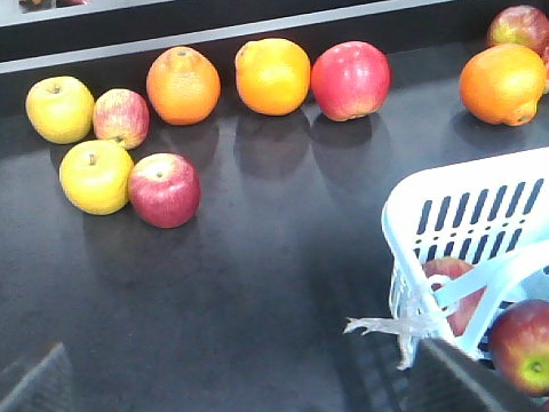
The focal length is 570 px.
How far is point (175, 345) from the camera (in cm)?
54.2
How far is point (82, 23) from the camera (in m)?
0.791
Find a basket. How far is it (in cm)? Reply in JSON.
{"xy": [533, 215], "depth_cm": 51.0}
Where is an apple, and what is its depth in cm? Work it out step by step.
Pixel: (352, 72)
Opposite edges: (313, 92), (389, 67)
Size in the image = √((389 - 313)² + (92 - 67)²) = 80 px
Physical size ≈ 9.2 cm
Distance from the camera = focal length × physical size / size in the image = 570 × 9.2 / 80 = 65.5 cm
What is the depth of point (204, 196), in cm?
65.9
